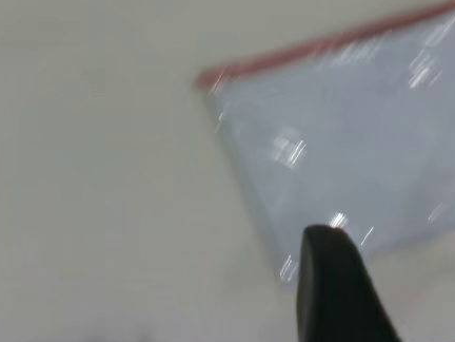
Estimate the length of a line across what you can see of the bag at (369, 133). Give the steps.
True size ≈ 19.5 cm
Edges: (338, 33), (404, 242)
Size in the image = √((404 - 338)² + (242 - 33)²) = 219 px
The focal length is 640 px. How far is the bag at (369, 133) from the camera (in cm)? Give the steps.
Depth = focal length × true size / size in the image = 640 × 19.5 / 219 = 57.0 cm
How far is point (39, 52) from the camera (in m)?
0.568
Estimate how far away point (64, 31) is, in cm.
57.7
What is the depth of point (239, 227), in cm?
53.3
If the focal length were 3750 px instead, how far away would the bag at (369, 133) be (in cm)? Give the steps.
Depth = focal length × true size / size in the image = 3750 × 19.5 / 219 = 333.9 cm
